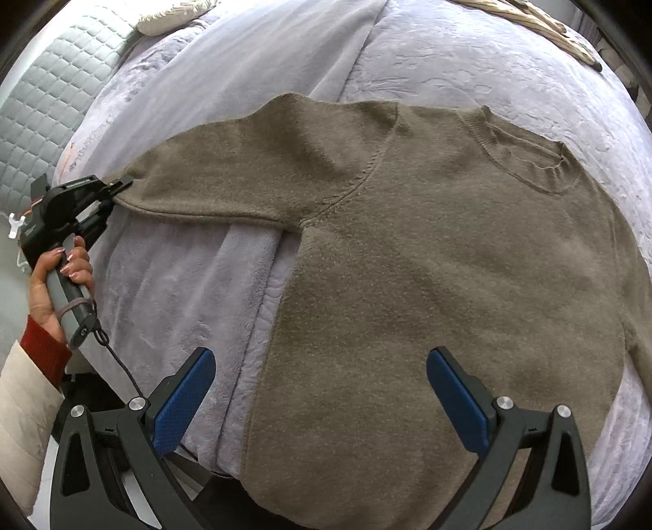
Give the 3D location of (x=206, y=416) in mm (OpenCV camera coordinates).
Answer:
(-112, 133, 198)

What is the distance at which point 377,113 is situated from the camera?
236mm

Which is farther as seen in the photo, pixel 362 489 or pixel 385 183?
pixel 385 183

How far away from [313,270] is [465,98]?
0.987 feet

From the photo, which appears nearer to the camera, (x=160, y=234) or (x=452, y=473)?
(x=452, y=473)

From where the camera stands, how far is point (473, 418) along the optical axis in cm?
6.7

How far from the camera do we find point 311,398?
0.180 meters

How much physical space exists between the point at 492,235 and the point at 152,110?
0.610 meters

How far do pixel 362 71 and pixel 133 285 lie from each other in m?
0.407

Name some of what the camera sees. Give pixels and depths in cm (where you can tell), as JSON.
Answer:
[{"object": "lilac fleece blanket", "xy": [183, 285], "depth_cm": 24.1}, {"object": "quilted grey headboard", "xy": [44, 102]}, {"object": "taupe knit sweater", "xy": [428, 265], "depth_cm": 20.4}]

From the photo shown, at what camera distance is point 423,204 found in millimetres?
216

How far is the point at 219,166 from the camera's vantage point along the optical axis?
247mm

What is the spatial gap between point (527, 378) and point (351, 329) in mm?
176

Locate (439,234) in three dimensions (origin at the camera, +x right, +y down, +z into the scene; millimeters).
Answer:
(107, -41, 207)

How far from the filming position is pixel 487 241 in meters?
0.194

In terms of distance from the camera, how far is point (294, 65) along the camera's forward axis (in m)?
0.266

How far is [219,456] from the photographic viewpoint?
0.631 ft
